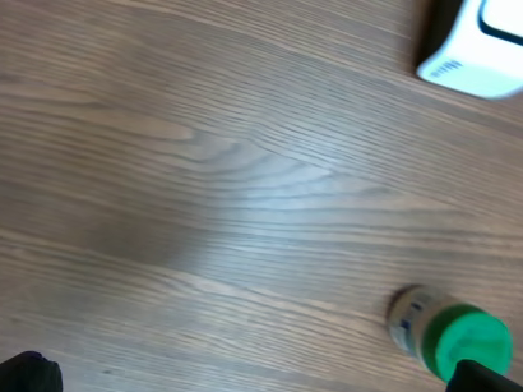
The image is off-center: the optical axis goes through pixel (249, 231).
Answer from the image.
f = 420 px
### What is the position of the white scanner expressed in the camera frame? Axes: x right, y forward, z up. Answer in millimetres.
(189, 315, 146)

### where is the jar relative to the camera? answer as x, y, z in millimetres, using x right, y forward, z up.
(151, 319, -78)

